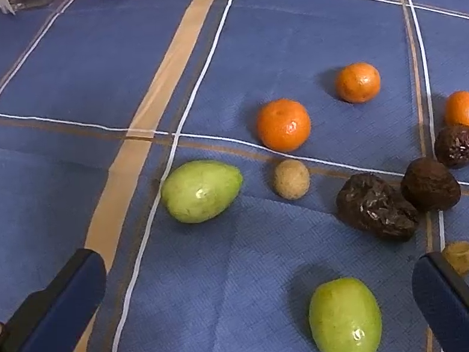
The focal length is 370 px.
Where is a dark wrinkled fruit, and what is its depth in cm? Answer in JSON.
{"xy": [371, 204], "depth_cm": 21.2}
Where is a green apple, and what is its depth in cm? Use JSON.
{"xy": [344, 310], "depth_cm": 17.1}
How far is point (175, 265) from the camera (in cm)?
22.2
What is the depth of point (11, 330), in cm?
6.1
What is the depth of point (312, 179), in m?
0.253
